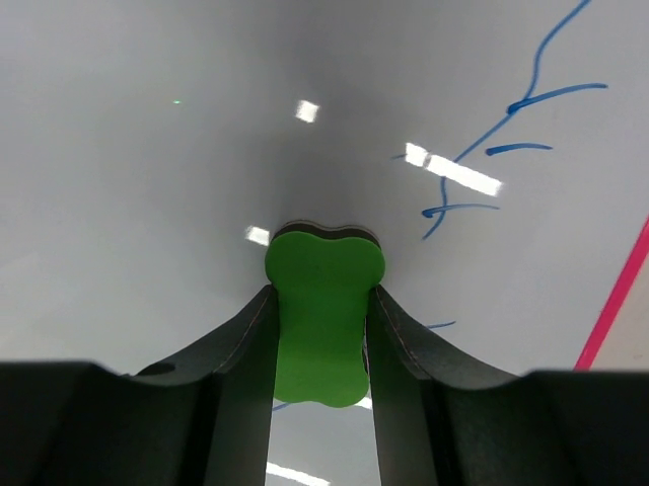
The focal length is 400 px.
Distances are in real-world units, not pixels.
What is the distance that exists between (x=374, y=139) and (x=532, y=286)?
84mm

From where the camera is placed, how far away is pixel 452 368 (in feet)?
0.250

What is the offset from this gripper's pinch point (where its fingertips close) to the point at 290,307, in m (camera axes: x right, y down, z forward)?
(-0.011, 0.004, -0.005)

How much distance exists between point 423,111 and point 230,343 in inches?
3.76

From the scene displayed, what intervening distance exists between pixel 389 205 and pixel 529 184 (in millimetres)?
49

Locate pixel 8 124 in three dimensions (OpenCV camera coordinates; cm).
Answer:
(-11.4, -4.5, 14.1)

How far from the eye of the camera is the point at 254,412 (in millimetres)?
91

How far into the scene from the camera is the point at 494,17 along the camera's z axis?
11.9cm

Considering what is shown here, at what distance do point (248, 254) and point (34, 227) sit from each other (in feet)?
0.283

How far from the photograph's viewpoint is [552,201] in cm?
14.0

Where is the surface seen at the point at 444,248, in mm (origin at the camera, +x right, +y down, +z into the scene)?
(45, 0, 149)

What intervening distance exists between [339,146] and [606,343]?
136mm

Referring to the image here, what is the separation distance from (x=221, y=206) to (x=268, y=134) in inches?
1.27

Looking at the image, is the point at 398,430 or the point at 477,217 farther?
the point at 477,217

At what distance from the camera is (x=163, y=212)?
0.150 m

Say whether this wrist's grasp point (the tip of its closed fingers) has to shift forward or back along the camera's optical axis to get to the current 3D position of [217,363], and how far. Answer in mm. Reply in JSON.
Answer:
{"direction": "back", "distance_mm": 72}

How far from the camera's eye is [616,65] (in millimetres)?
122

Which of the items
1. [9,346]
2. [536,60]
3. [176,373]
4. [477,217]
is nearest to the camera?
[176,373]

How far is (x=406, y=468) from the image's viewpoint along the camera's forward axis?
2.87 inches

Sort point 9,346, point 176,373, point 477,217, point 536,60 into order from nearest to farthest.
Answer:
point 176,373
point 536,60
point 477,217
point 9,346

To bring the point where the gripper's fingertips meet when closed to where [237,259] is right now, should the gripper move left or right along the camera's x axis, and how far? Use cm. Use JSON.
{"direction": "left", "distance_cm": 3.3}

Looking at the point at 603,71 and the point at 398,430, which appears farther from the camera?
the point at 603,71

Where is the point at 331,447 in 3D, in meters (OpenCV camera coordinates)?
(0.003, 0.096, 0.190)

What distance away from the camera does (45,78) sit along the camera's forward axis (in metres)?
0.134

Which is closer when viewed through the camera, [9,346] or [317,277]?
[317,277]

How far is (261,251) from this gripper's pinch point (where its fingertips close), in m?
0.029

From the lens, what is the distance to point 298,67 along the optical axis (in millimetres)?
128
